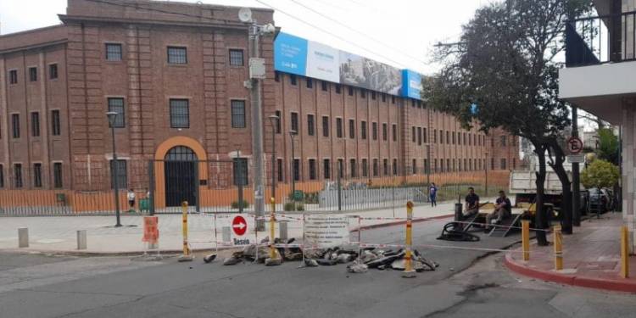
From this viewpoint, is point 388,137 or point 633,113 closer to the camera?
point 633,113

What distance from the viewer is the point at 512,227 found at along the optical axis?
16062 millimetres

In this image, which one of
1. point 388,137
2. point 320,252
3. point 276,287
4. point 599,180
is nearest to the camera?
point 276,287

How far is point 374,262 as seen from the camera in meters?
10.8

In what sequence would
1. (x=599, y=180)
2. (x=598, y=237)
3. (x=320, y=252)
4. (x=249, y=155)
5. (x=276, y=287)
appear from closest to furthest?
(x=276, y=287), (x=320, y=252), (x=598, y=237), (x=599, y=180), (x=249, y=155)

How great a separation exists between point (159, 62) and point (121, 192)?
8399 mm

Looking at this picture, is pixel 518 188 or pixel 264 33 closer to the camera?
pixel 264 33

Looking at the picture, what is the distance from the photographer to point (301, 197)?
3397 centimetres

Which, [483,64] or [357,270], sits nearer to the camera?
[357,270]

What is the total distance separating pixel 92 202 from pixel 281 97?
1643 cm

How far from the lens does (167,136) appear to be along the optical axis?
113ft

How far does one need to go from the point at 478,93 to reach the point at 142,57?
83.4ft

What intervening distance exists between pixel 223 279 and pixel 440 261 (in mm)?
4704

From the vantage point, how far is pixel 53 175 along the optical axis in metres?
36.9

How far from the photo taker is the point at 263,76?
1814 centimetres

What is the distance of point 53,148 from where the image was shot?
122 feet

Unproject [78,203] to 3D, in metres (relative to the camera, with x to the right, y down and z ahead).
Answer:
(-13.96, 2.57, 31.72)

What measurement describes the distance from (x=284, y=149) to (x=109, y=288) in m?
32.9

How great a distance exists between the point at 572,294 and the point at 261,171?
11920 mm

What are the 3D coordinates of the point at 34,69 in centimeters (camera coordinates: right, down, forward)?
(-2004, -629, 3847)

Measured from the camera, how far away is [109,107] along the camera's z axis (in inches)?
1321

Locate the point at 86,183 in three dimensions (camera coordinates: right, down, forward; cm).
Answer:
(-1398, 148, 3281)

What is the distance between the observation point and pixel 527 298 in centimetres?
802
